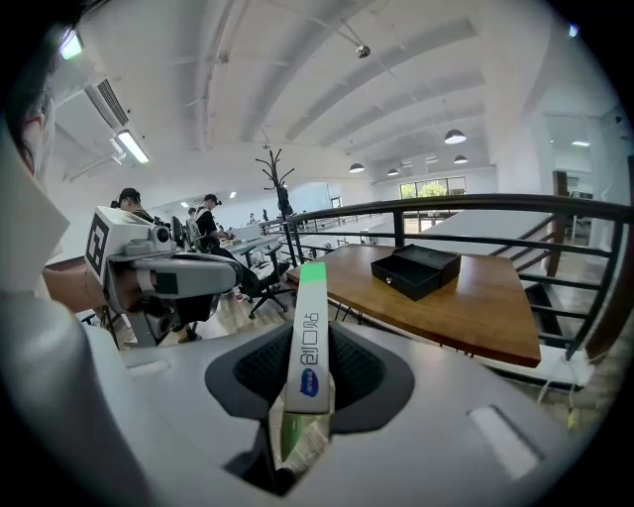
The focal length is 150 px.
The camera is separated from the container seen at (416, 268) by 0.50 m.
The depth of pixel (359, 137) is 4.29 m.
The straight-line distance between pixel (325, 174) and the container seen at (416, 268) is 5.29 m.
Looking through the camera, pixel (244, 325) is about 1.49 m away.
From the lens, pixel (230, 301) is about 2.06 m away.
